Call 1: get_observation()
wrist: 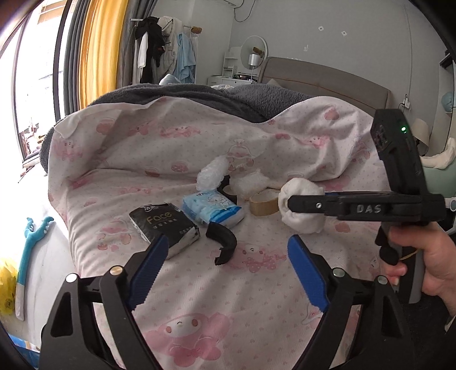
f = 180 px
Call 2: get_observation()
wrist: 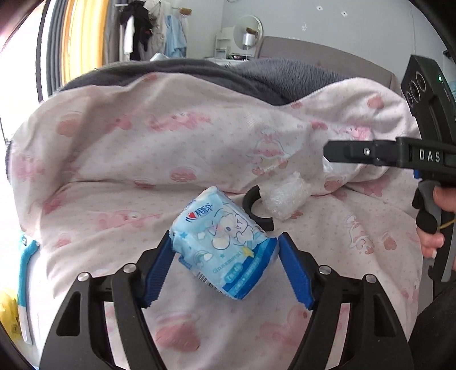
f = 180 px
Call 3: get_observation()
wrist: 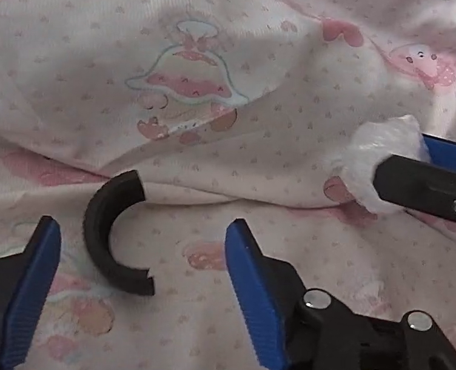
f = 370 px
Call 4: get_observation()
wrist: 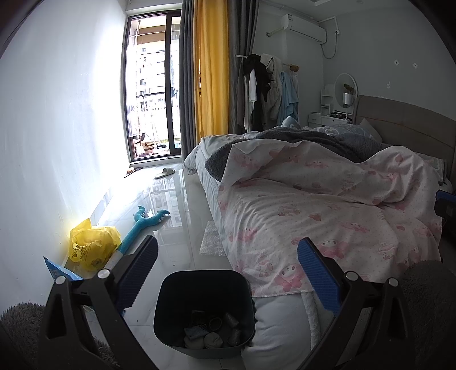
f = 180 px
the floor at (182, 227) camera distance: 1039 mm.
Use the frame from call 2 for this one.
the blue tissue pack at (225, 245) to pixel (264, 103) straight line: 254 mm.
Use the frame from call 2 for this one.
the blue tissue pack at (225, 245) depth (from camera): 99 mm.
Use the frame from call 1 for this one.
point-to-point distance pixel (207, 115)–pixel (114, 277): 350 mm.
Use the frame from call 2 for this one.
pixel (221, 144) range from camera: 193 mm.
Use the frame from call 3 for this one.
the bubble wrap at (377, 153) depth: 145 mm.
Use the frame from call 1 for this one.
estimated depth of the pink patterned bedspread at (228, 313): 122 mm.
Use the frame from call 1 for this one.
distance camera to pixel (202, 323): 112 mm.
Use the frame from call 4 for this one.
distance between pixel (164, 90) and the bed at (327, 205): 2313 mm.
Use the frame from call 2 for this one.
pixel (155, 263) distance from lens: 79 mm.
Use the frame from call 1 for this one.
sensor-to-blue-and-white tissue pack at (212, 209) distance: 213 mm.
